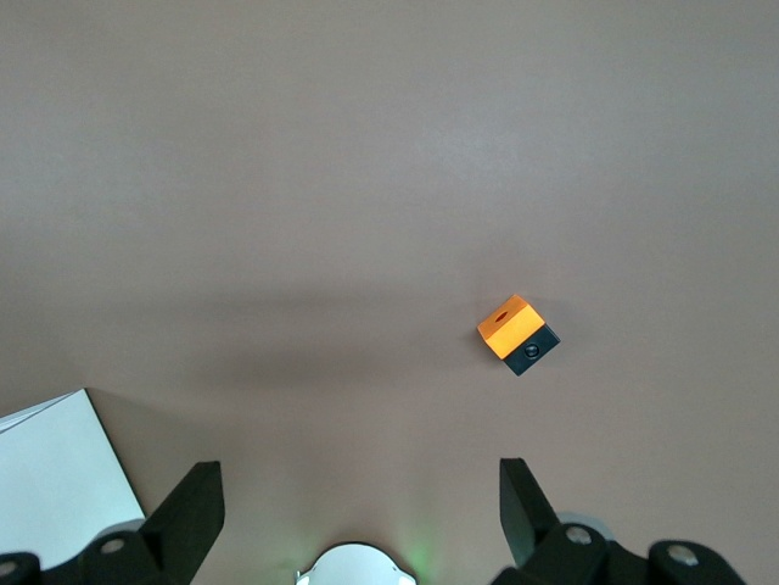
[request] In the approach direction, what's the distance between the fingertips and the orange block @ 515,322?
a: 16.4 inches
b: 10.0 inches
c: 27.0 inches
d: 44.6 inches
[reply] a
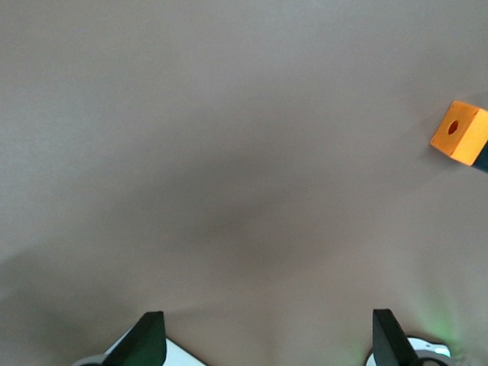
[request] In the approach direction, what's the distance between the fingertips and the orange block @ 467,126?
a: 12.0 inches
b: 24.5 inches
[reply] a
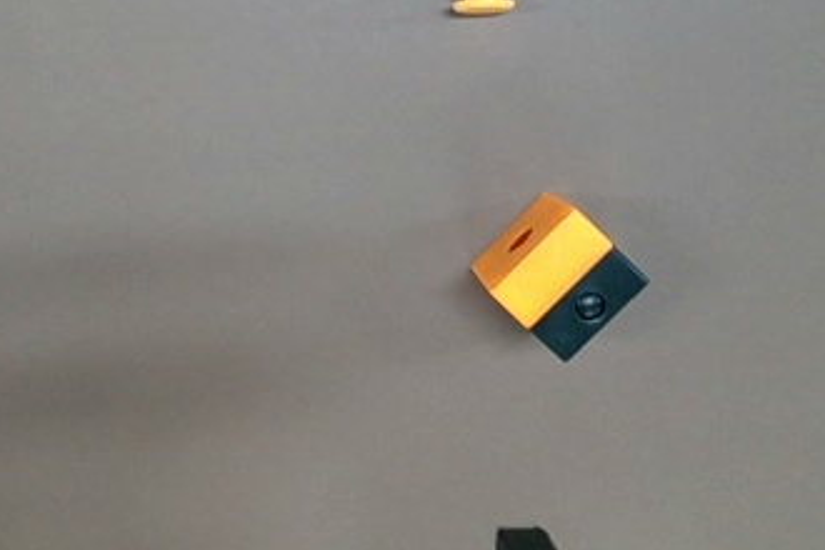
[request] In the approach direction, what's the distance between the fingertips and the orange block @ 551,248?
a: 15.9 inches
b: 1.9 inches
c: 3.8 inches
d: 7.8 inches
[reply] a
